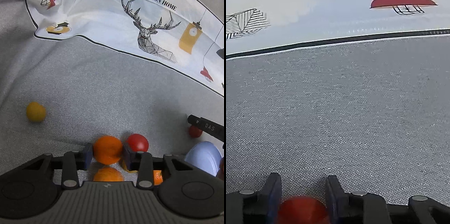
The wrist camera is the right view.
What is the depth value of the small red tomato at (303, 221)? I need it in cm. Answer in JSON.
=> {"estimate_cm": 13.8}
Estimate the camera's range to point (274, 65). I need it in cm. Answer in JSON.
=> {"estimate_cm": 23.1}
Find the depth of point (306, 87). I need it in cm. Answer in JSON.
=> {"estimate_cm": 21.7}
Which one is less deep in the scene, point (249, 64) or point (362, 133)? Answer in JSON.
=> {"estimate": "point (362, 133)"}
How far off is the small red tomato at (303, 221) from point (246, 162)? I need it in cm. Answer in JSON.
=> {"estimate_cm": 6.4}
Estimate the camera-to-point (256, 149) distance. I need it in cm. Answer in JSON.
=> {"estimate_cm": 18.4}
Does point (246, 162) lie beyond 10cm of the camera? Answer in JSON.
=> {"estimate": true}
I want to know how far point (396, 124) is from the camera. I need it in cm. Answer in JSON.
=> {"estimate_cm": 19.8}
